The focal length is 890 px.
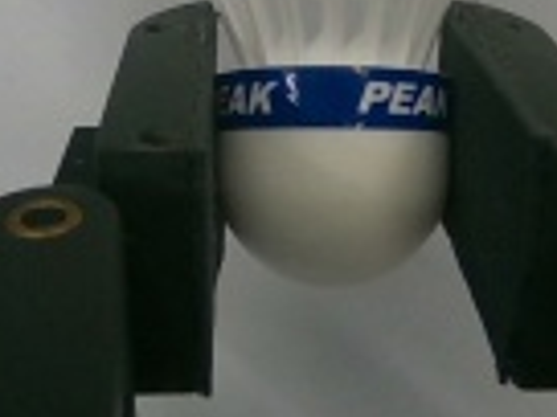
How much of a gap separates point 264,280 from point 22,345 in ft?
0.262

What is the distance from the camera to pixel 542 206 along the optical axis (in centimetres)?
7.5

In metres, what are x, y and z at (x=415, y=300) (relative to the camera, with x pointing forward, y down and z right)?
(0.135, 0.013, 0.020)

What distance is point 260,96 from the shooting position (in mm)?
89

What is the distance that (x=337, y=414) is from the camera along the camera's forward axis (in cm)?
13.2

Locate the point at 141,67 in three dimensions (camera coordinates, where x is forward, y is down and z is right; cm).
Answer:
(9.2, -1.5, -1.4)

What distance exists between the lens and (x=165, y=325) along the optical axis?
0.258ft

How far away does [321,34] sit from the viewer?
0.288 feet

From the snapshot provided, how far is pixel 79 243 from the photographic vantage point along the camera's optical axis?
7.0 cm

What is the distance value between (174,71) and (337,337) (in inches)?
2.30

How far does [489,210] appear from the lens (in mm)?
84

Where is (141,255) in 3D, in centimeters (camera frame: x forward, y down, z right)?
(7.7, 0.4, -1.2)

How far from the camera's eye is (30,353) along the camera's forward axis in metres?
0.059

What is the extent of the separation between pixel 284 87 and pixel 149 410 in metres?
0.066

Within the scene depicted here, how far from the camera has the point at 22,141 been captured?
149mm
